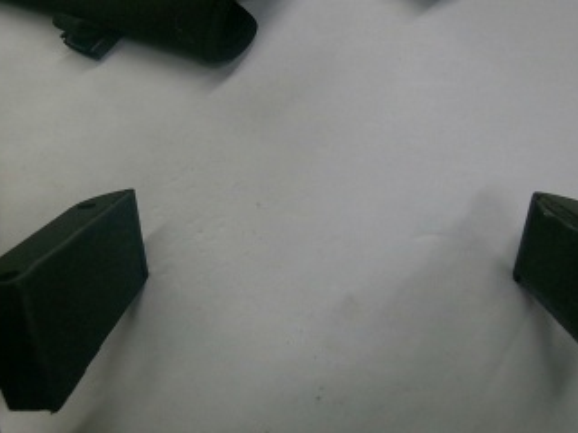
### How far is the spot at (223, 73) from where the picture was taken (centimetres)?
12 cm

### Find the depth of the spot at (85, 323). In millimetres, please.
69 mm

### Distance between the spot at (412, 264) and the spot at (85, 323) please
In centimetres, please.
7 cm

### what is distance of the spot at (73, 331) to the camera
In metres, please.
0.07 m

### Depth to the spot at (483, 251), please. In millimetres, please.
100 mm

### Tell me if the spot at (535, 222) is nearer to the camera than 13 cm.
Yes

